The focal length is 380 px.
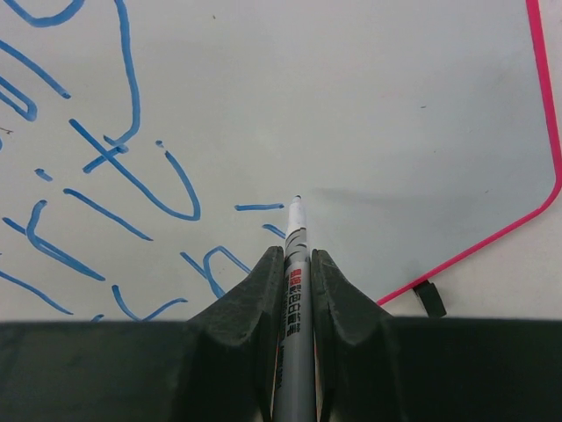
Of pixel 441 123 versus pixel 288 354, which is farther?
pixel 441 123

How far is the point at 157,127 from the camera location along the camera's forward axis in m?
0.182

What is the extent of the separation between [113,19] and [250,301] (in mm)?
132

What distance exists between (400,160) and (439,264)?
0.304 feet

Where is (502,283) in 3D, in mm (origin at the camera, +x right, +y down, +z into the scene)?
(164, 54, 271)

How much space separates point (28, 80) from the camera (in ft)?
0.535

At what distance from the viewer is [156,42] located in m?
0.162

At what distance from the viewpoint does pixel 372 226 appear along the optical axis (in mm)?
234

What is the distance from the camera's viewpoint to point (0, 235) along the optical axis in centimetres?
20.1

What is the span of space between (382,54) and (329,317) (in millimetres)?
144

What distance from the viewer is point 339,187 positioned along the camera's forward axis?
21.6cm

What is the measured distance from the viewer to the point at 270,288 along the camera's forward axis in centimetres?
9.9

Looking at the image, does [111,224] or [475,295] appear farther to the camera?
[475,295]

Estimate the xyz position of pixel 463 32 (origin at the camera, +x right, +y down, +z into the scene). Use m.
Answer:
(0.088, -0.086, 0.178)

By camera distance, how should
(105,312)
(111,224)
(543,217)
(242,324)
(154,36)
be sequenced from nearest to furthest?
(242,324), (154,36), (111,224), (105,312), (543,217)

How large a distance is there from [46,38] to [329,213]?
6.15 inches

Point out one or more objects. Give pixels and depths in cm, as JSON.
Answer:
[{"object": "grey-white marker", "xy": [292, 265], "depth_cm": 12.9}]

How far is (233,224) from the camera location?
0.719ft
